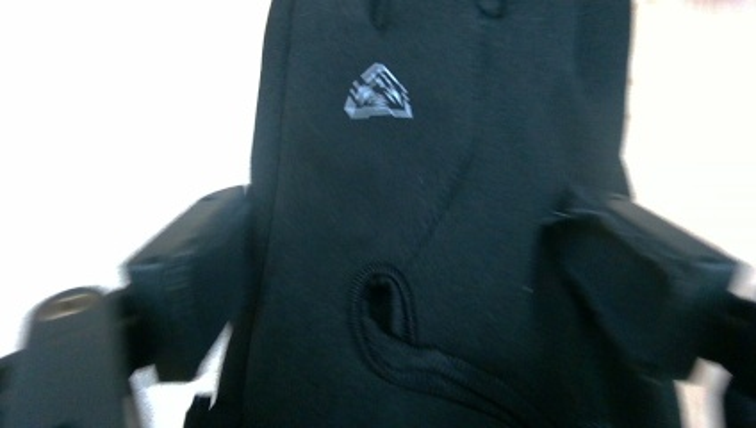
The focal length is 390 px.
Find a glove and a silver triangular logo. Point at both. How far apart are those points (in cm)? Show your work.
Glove: pixel (428, 222), depth ≈ 11.9 cm
Silver triangular logo: pixel (380, 91), depth ≈ 12.7 cm
Offset across the image ≈ 4.5 cm
Depth offset = 12.7 - 11.9 = 0.8 cm
Total distance = √(offset across the image² + depth offset²) = √(4.5² + 0.8²) = 4.6 cm
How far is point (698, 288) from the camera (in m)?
0.07
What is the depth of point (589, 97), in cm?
13.9
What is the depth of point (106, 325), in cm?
6.2
